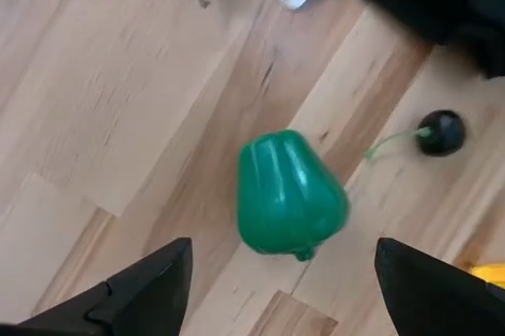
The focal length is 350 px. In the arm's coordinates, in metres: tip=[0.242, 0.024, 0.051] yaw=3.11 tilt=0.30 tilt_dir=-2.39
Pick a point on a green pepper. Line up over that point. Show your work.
Green pepper: at (289, 197)
Going straight down, the gripper lands at: (266, 230)
Offset right in the image ~ 0.008 m
Offset up in the image ~ 0.013 m
Image right, in the arm's axes = (cos(yaw), sin(yaw)) = (cos(3.11), sin(3.11)) = (-1.000, 0.032)
Image up, in the arm's axes = (-sin(yaw), cos(yaw)) = (-0.032, -1.000)
Move = offset right * image right + offset up * image up = 0.008 * (-1.000, 0.032) + 0.013 * (-0.032, -1.000) = (-0.008, -0.013) m
Goal = tip + move = (0.242, 0.024) + (-0.008, -0.013) = (0.234, 0.011) m
Length of the move = sqrt((-0.008)**2 + (-0.013)**2) = 0.015 m
Already lined up (within 0.02 m)? 0.015 < 0.02, so yes
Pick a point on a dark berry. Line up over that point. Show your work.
Dark berry: at (441, 131)
Going straight down, the gripper lands at: (266, 230)
Offset right in the image ~ 0.095 m
Offset up in the image ~ 0.041 m
Image right, in the arm's axes = (cos(yaw), sin(yaw)) = (cos(3.11), sin(3.11)) = (-1.000, 0.032)
Image up, in the arm's axes = (-sin(yaw), cos(yaw)) = (-0.032, -1.000)
Move = offset right * image right + offset up * image up = 0.095 * (-1.000, 0.032) + 0.041 * (-0.032, -1.000) = (-0.096, -0.038) m
Goal = tip + move = (0.242, 0.024) + (-0.096, -0.038) = (0.146, -0.014) m
Length of the move = sqrt((-0.096)**2 + (-0.038)**2) = 0.103 m
Already lined up (within 0.02 m)? 0.103 >= 0.02, so no
